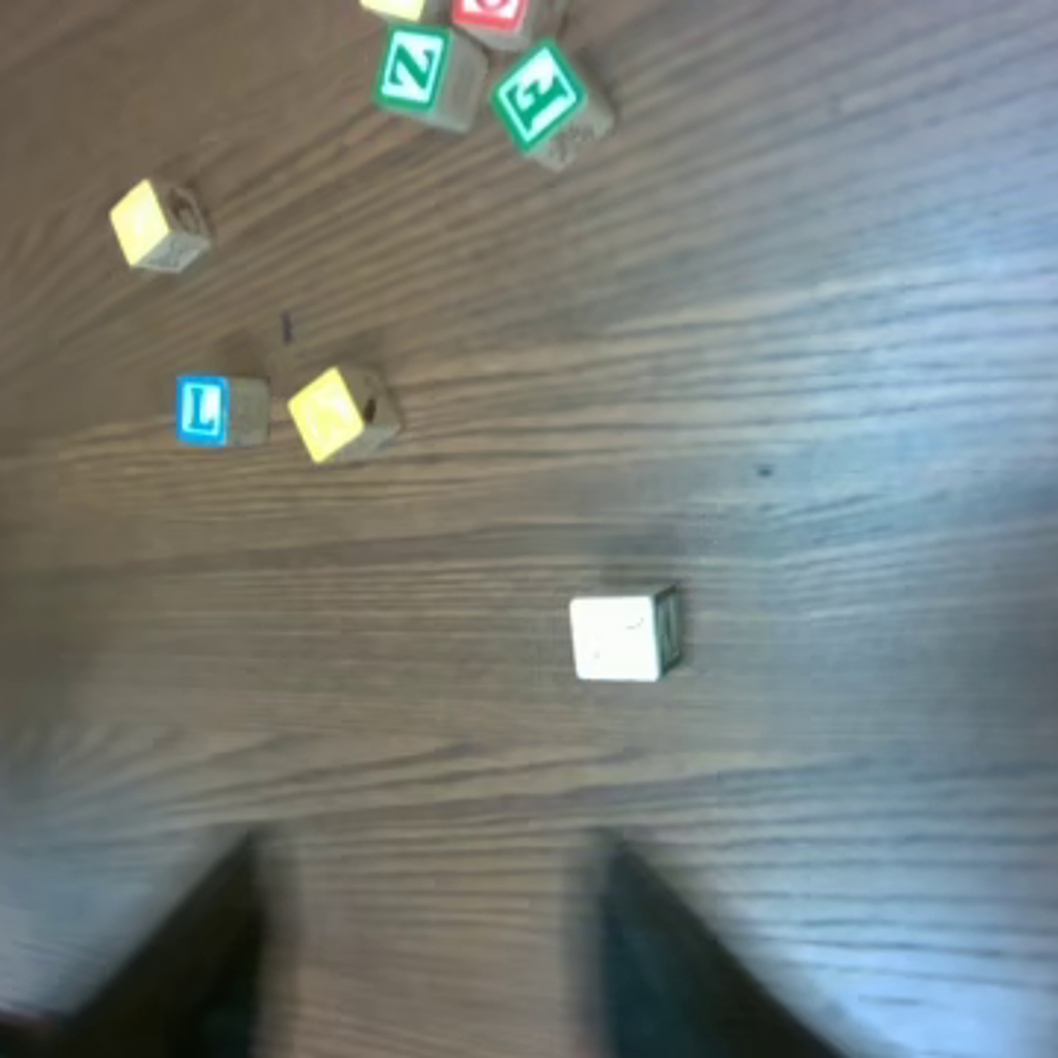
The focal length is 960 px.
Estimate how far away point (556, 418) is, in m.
0.38
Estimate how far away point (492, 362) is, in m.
0.39
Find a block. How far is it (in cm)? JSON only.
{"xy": [348, 415], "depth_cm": 39.5}
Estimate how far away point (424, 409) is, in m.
0.41
